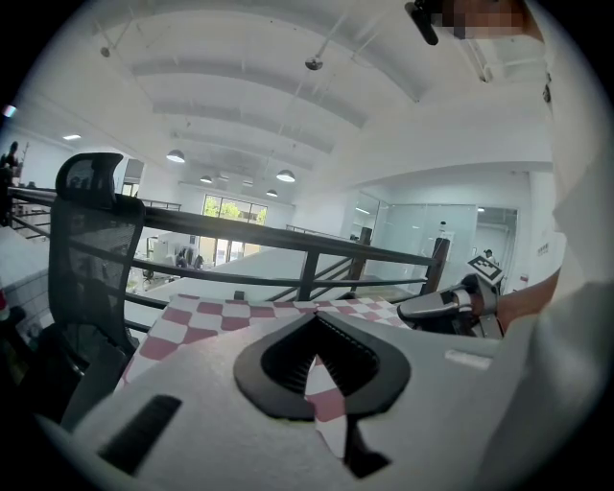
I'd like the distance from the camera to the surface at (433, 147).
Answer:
The depth is 155.2cm.
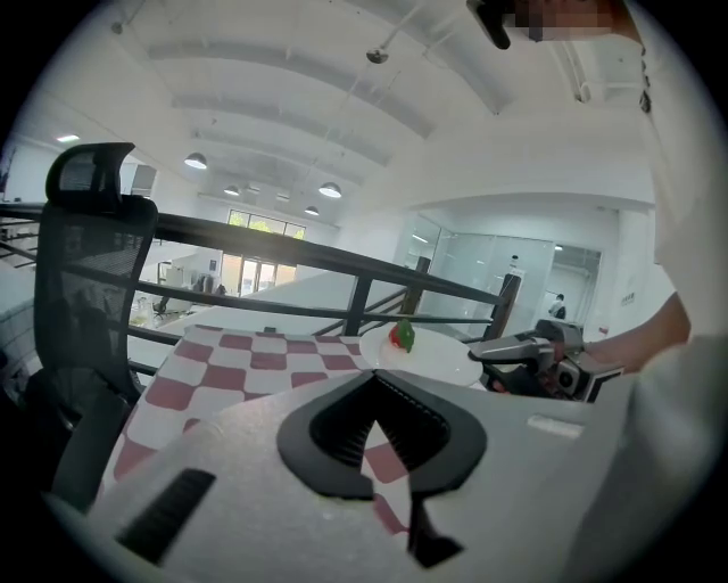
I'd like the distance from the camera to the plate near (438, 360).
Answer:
The depth is 20.2cm.
